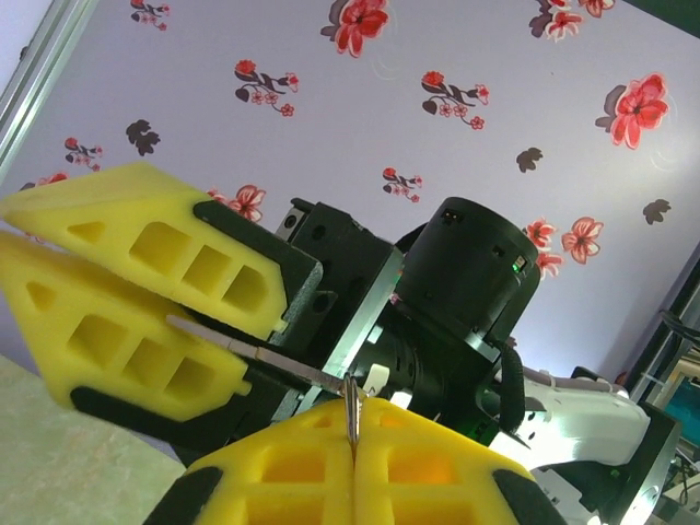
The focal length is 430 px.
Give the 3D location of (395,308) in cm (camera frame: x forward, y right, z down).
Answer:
(20.8, 2.2, 2.3)

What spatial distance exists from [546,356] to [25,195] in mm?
697

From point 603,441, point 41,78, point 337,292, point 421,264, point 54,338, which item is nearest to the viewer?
point 54,338

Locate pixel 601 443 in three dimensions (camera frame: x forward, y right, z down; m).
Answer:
(0.326, 0.192, 0.139)

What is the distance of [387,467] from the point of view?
0.067 meters

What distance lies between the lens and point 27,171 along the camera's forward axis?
0.682 metres

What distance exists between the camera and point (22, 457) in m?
0.495

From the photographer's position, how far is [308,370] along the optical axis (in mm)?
116

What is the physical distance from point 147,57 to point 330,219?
0.686m

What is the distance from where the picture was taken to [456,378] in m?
0.223

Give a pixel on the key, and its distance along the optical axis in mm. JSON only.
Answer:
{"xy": [263, 354], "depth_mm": 111}

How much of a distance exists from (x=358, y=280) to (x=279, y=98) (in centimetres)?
61.3

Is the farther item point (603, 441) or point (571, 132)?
point (571, 132)

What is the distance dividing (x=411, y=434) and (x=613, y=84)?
76.0 cm

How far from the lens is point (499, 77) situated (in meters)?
0.660

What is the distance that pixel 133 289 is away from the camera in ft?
0.326

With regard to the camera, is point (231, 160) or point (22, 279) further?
point (231, 160)

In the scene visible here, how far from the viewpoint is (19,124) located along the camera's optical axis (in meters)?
0.665
